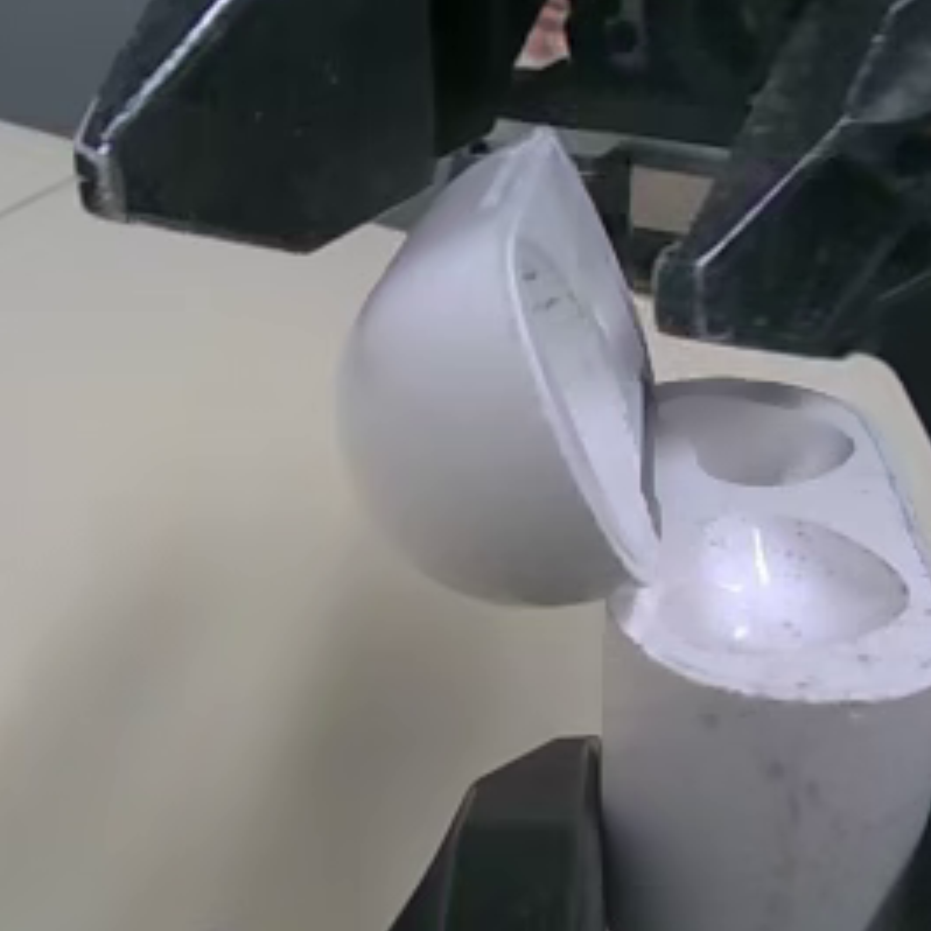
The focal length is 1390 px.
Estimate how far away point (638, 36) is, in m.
0.166
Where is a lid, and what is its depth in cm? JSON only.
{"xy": [498, 355], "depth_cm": 7.8}
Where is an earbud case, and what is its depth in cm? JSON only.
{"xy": [785, 642], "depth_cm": 7.6}
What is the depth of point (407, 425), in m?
0.079
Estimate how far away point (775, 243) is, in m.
0.101
